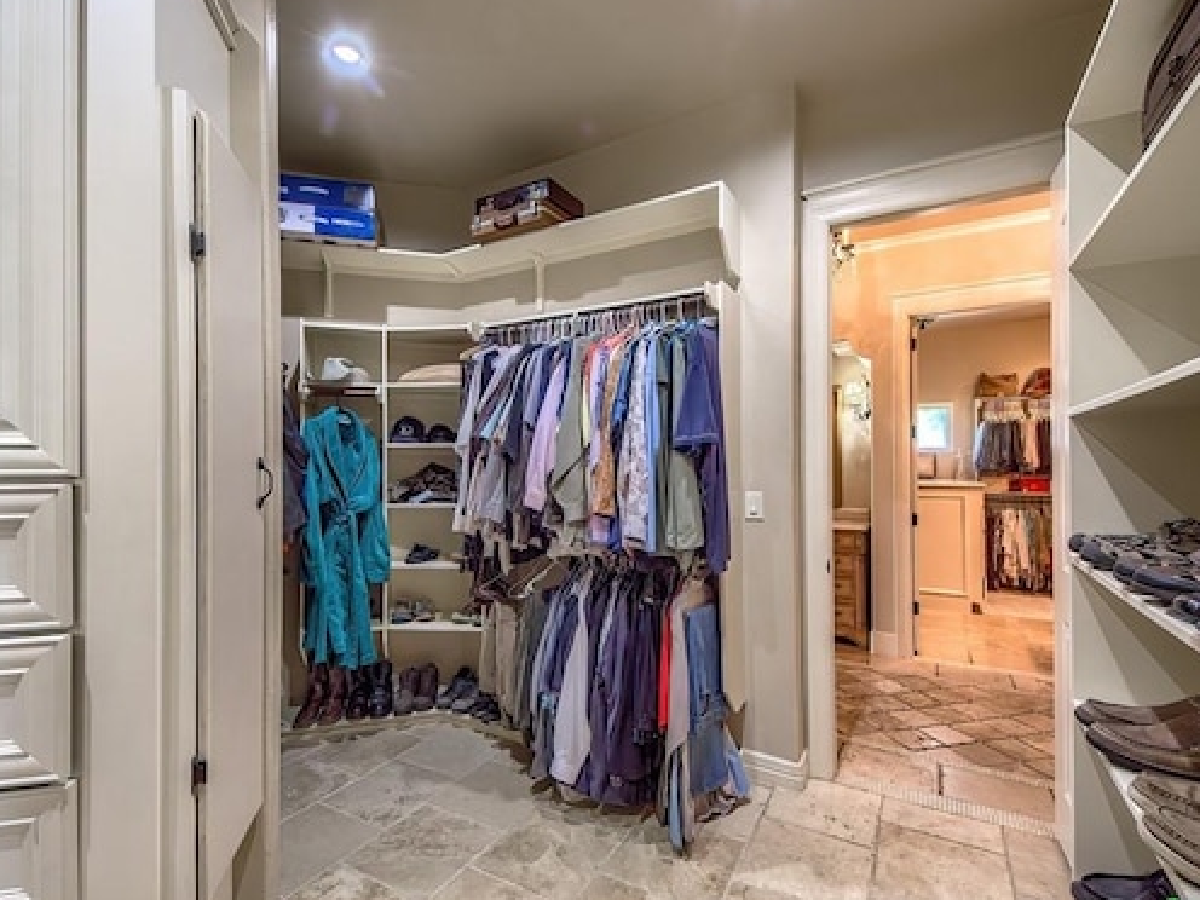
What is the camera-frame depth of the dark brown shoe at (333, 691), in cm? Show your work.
Edges: (339, 666), (332, 723)
Physical size across the line of sight ≈ 28.4 cm
Apparent size = √((339 - 332)² + (723 - 666)²) = 57 px
Focal length ≈ 540 px
Distance = focal length × physical size / apparent size = 540 × 28.4 / 57 = 269.1 cm
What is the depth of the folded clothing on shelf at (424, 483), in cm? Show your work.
Edges: (390, 489), (457, 489)
Physical size across the line of sight ≈ 35.8 cm
Apparent size = 457 - 390 = 67 px
Distance = focal length × physical size / apparent size = 540 × 35.8 / 67 = 288.5 cm
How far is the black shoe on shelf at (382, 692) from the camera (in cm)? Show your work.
Edges: (382, 660), (382, 718)
Physical size across the line of sight ≈ 29.2 cm
Apparent size = 718 - 660 = 58 px
Distance = focal length × physical size / apparent size = 540 × 29.2 / 58 = 271.9 cm
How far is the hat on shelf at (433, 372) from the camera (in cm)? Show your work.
Edges: (400, 375), (461, 375)
Physical size across the line of sight ≈ 30.8 cm
Apparent size = 461 - 400 = 61 px
Distance = focal length × physical size / apparent size = 540 × 30.8 / 61 = 272.7 cm
